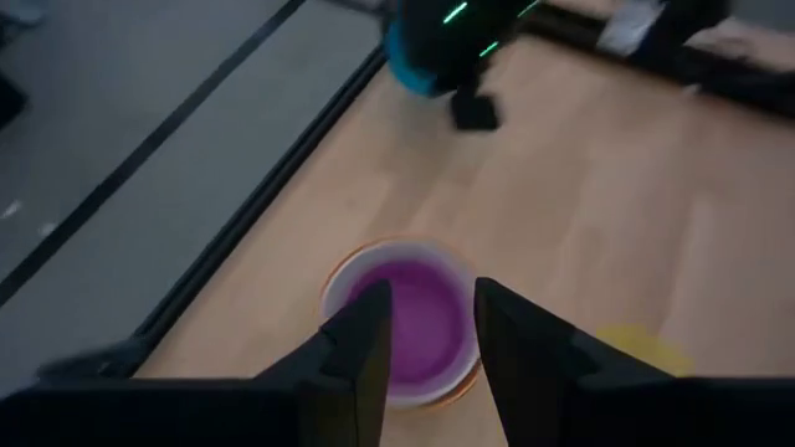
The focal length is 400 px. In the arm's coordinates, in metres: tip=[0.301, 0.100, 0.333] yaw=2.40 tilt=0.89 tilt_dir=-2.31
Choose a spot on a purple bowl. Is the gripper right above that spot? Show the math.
Purple bowl: at (413, 325)
Going straight down, the gripper lands at: (411, 421)
Offset right in the image ~ 0.002 m
Offset up in the image ~ 0.087 m
Image right, in the arm's axes = (cos(yaw), sin(yaw)) = (cos(2.40), sin(2.40)) = (-0.737, 0.675)
Image up, in the arm's axes = (-sin(yaw), cos(yaw)) = (-0.675, -0.737)
Move = offset right * image right + offset up * image up = 0.002 * (-0.737, 0.675) + 0.087 * (-0.675, -0.737) = (-0.060, -0.063) m
New position = tip + move = (0.301, 0.100) + (-0.060, -0.063) = (0.241, 0.037) m
Length of the move = sqrt((-0.060)**2 + (-0.063)**2) = 0.087 m
Lined up (within 0.02 m)? 0.087 >= 0.02, so no
